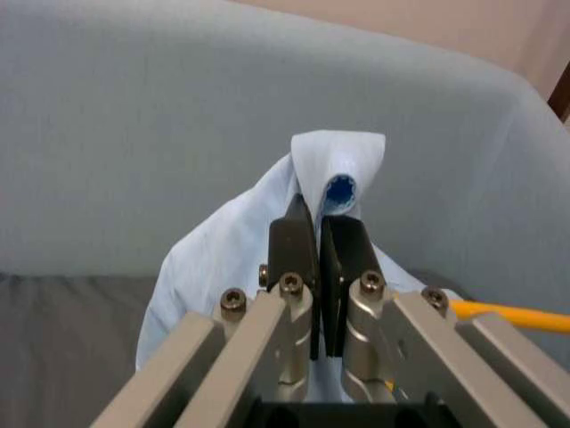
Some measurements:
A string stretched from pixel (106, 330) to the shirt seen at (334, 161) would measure 46.1 cm.
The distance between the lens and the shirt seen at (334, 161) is 11.9 cm.
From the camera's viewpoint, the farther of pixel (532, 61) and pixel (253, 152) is pixel (532, 61).
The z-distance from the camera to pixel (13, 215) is 48.0 cm.
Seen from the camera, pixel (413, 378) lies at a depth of 7.2 cm.
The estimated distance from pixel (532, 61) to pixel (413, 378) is 97.4 cm.
